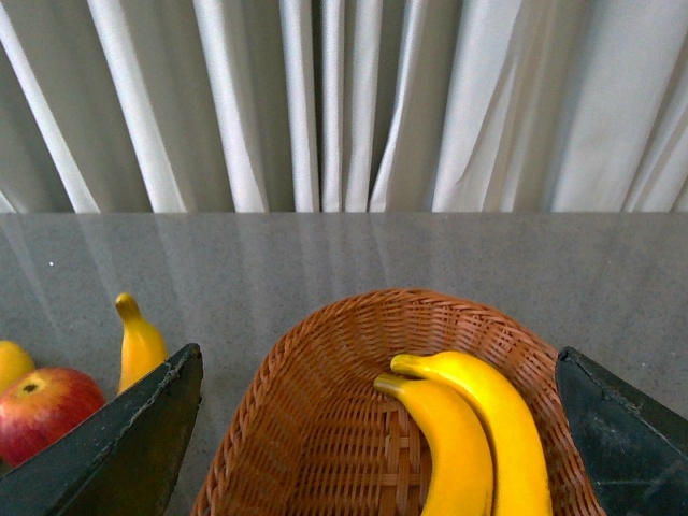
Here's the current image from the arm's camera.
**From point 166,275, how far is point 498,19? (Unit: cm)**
50.9 centimetres

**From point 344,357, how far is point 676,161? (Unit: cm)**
57.2 centimetres

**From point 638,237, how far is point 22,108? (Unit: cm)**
91.5 centimetres

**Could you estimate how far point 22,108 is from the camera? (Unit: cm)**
62.3 centimetres

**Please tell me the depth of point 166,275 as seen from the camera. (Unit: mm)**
545 millimetres

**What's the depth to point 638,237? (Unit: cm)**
60.8 centimetres

